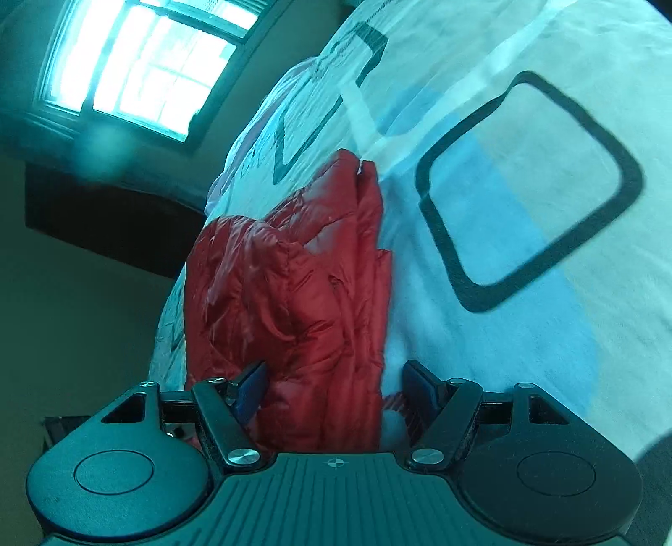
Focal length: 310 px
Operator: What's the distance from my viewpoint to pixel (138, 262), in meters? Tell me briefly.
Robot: Around 2.326 m.
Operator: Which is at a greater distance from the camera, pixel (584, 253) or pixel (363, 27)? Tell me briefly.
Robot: Pixel (363, 27), I'd say.
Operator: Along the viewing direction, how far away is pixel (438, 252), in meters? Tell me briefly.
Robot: Close to 0.160 m.
